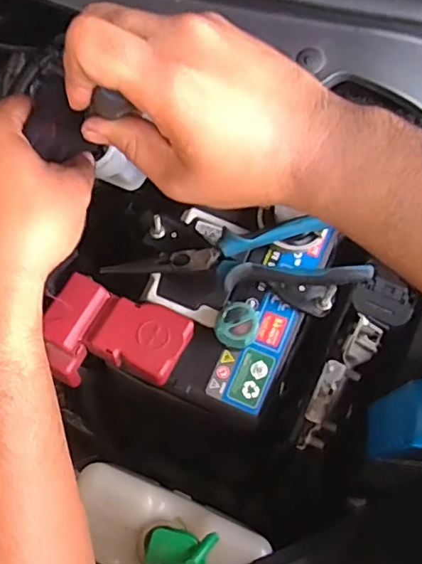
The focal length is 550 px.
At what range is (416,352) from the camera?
46.6 centimetres

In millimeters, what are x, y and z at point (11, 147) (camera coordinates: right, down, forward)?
(-111, -72, 304)

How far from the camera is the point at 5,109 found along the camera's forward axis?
32.0 cm

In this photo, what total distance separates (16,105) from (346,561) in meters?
0.37

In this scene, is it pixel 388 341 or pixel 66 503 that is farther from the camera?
pixel 388 341

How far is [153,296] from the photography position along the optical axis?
424 millimetres

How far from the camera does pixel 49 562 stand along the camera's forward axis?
26.6cm

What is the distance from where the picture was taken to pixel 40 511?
269mm

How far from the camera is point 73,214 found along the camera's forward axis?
31.6cm

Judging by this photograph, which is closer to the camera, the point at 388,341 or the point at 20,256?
the point at 20,256

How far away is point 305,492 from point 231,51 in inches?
17.61

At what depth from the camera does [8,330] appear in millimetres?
273

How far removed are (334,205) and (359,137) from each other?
1.18 inches

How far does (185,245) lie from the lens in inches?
17.35

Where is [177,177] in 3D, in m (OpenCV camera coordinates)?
(-0.017, -0.048, 0.275)

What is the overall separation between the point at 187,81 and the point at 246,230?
210 mm

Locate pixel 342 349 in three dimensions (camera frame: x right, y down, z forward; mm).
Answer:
(103, 57, 451)

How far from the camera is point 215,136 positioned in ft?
0.83

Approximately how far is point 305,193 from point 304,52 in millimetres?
111
